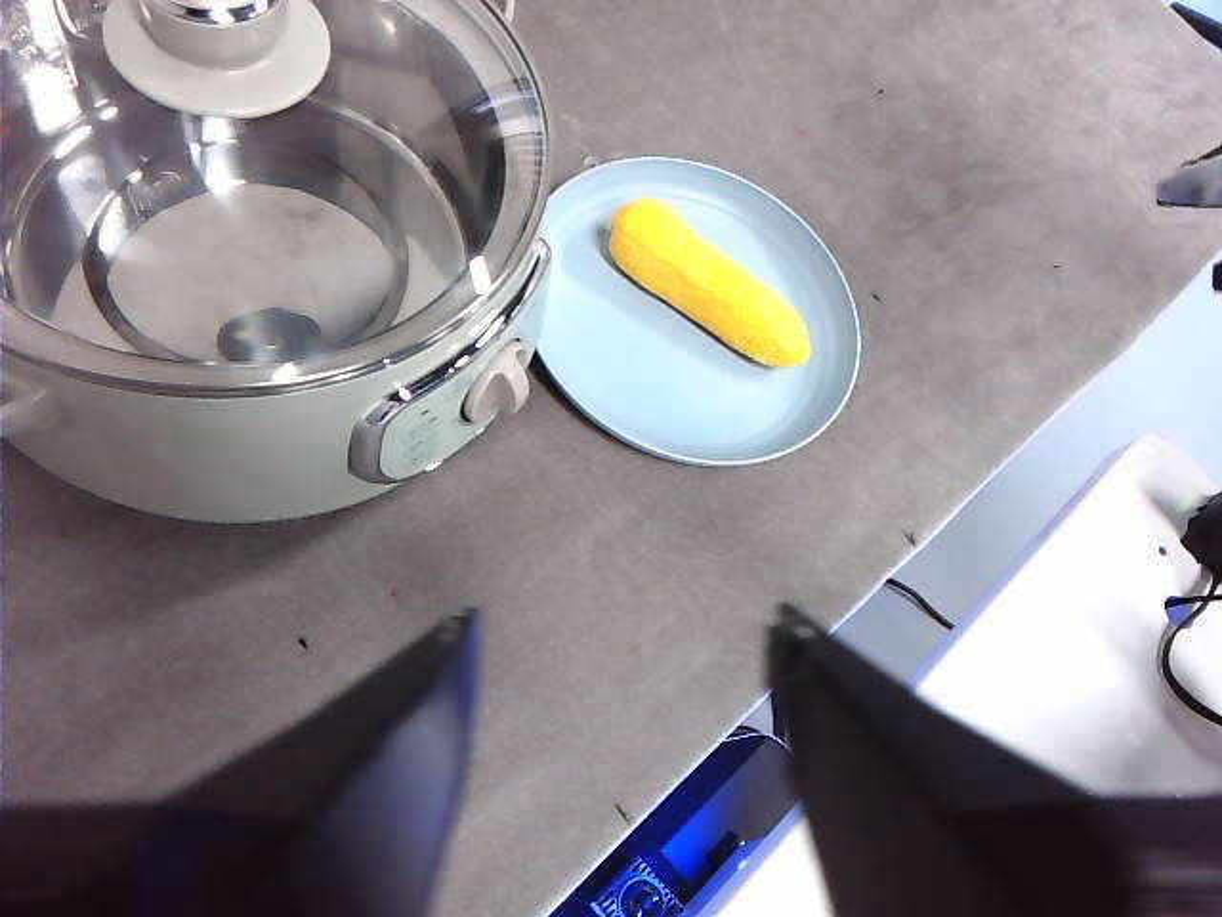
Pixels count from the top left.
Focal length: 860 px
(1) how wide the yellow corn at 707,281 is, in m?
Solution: 0.040 m
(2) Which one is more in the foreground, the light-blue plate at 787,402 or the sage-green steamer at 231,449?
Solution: The sage-green steamer
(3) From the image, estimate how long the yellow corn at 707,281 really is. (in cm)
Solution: 13.5 cm
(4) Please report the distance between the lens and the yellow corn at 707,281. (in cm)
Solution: 48.1 cm
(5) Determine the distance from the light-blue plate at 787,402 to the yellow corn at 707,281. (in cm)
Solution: 8.2 cm
